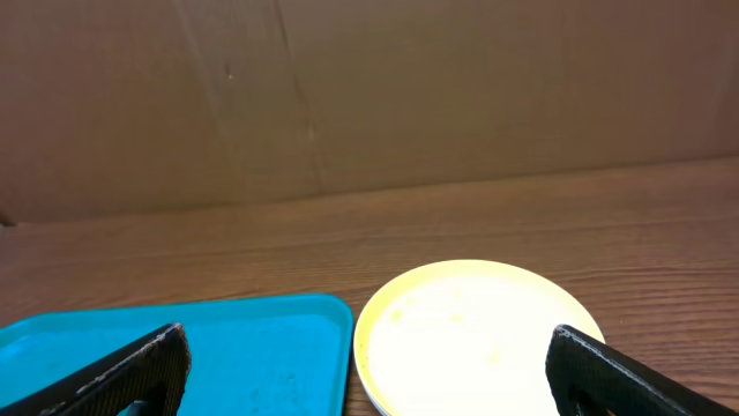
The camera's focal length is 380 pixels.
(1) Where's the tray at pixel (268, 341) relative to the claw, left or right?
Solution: Left.
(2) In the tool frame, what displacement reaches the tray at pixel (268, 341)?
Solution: 3.7 inches to the left, 7.6 inches down, 7.8 inches forward.
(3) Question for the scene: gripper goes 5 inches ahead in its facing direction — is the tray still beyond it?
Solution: Yes.
